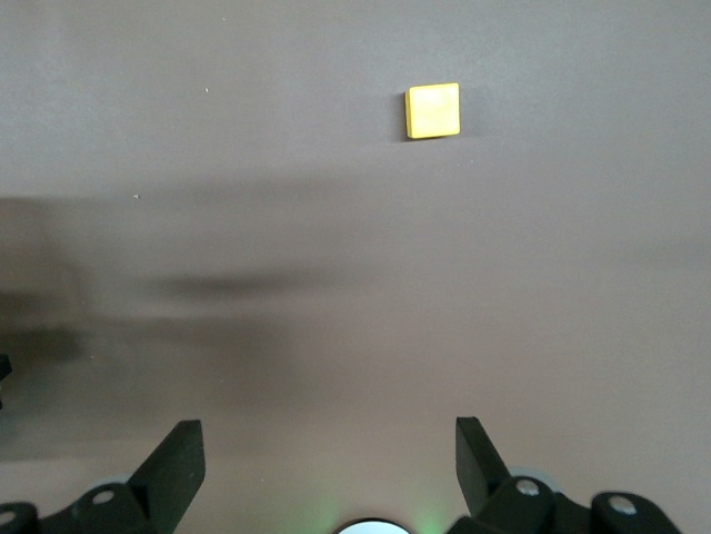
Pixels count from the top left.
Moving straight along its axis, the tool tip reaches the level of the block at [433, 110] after 307 mm.
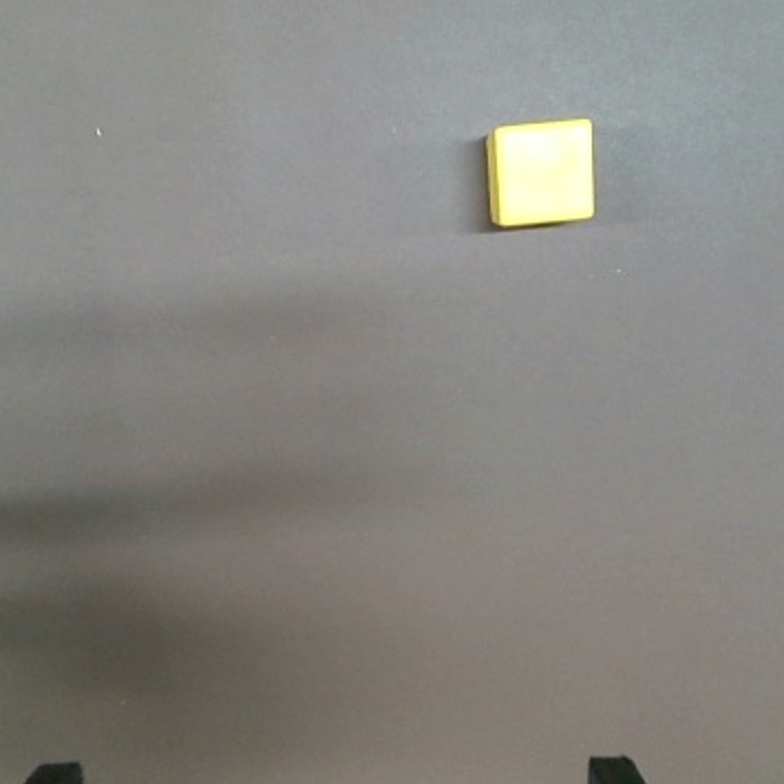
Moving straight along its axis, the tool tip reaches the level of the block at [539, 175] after 313 mm.
